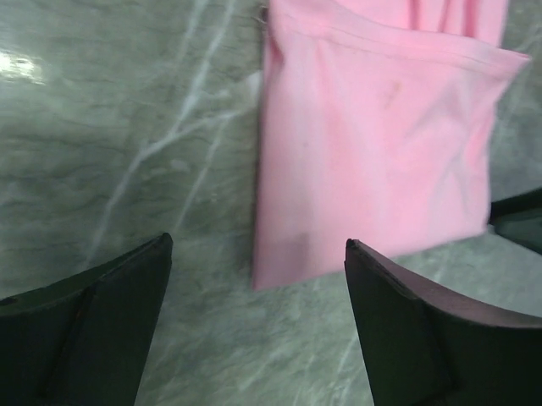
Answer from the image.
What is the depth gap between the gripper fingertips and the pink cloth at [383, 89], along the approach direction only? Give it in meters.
0.100 meters
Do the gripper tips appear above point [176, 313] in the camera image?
yes
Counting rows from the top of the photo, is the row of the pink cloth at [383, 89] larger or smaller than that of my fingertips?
smaller
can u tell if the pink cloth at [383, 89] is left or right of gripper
right
